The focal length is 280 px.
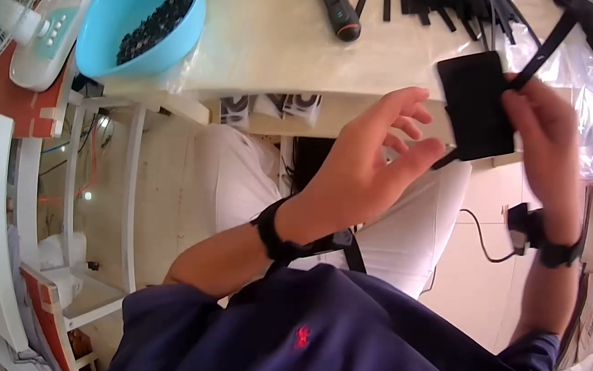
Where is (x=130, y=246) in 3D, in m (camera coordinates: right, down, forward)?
(-0.681, 0.267, 0.979)

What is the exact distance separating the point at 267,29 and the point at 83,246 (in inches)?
58.93

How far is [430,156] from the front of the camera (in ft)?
0.628

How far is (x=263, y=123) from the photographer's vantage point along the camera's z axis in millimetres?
695

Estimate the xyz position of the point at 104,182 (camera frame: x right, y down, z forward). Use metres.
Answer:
(-1.058, 0.019, 1.264)

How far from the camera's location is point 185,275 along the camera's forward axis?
330mm

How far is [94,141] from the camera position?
1.200 m

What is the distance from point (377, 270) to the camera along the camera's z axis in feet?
1.658

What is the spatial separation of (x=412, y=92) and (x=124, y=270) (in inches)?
48.13

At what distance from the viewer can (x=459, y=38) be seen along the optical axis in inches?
12.16

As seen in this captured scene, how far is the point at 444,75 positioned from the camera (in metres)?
0.200

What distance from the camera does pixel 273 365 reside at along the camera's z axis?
0.195m

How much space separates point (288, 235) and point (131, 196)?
973 mm

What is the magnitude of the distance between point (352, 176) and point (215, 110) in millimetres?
637

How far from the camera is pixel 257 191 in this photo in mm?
579

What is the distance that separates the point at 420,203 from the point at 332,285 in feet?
0.934

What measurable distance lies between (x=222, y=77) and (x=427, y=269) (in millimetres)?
519

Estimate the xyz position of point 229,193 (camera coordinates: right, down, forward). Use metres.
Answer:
(-0.137, 0.017, 0.556)
